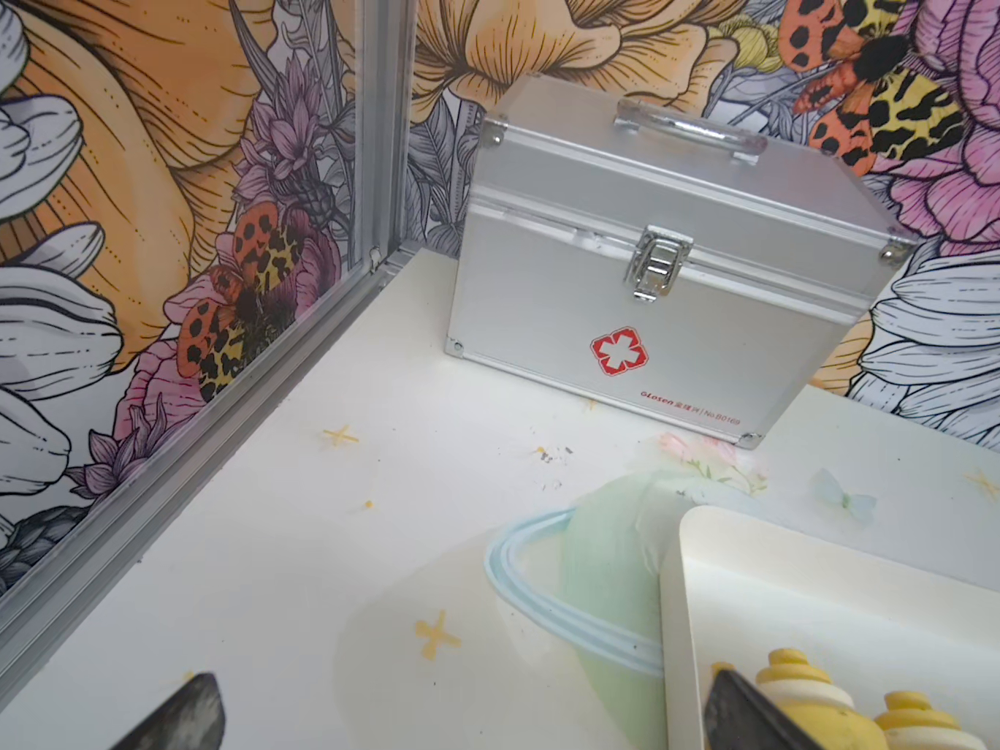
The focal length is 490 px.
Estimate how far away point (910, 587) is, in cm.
27.7
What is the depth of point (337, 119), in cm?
42.0
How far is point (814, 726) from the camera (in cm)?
16.3
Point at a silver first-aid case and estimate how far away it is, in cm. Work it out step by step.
Position in the image: (678, 251)
Edge pixels: (470, 199), (854, 322)
Size in pixels = √((854 - 470)² + (322 - 199)²) = 403 px
Real size ≈ 24.3 cm
Distance = focal length × real size / size in pixels = 490 × 24.3 / 403 = 29.5 cm
